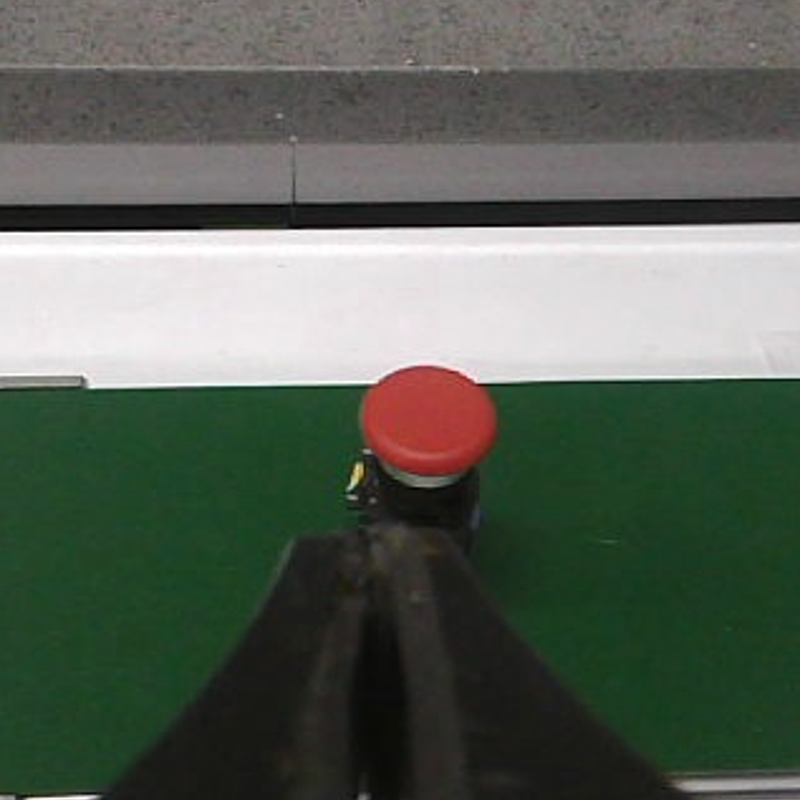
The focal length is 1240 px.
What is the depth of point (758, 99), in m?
0.564
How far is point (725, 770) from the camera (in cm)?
35.2
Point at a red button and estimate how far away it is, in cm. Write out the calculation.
Position in the image: (427, 420)
Endpoints: (362, 421), (495, 421)
Size in pixels = 495 - 362 = 133 px
Real size ~ 3.9 cm
Distance from the camera = focal length * real size / size in pixels = 1240 * 3.9 / 133 = 36.4 cm
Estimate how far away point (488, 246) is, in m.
0.609
